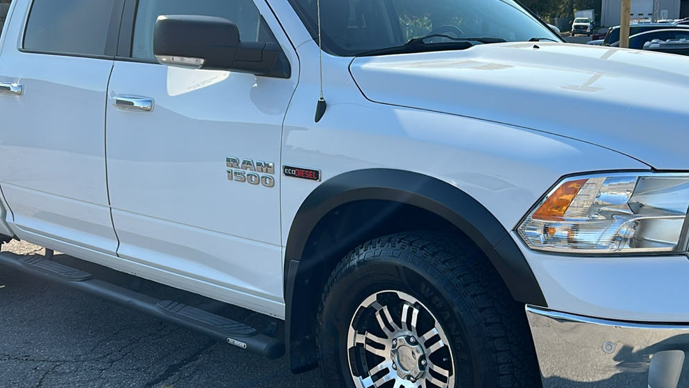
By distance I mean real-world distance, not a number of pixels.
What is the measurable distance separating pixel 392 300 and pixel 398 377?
30cm

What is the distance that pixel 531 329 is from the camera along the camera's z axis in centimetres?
278

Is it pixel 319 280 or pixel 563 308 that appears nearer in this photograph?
pixel 563 308

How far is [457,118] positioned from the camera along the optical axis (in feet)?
9.79

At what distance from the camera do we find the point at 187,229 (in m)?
3.84

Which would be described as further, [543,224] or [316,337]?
[316,337]

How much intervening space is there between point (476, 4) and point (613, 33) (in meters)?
20.1

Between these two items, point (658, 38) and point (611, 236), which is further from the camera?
point (658, 38)

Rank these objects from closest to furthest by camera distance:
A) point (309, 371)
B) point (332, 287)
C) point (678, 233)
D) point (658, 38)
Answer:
point (678, 233)
point (332, 287)
point (309, 371)
point (658, 38)

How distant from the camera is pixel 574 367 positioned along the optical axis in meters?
2.71

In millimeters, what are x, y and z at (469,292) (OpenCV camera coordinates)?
(403, 318, 2871)

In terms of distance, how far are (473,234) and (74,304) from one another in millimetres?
3298

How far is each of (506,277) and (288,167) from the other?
100 cm

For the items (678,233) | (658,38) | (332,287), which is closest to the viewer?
(678,233)

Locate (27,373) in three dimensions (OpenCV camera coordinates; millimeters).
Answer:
(-1514, 859, 4307)

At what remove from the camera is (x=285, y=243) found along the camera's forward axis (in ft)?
11.4

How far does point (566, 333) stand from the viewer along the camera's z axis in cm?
269

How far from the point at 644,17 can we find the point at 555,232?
5171 cm

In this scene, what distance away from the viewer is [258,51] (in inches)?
136

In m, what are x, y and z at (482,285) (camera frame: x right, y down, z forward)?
(0.45, 0.30, 2.90)

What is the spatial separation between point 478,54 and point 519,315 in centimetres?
121

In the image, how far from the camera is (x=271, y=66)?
346 cm

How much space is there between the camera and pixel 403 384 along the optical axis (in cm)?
323
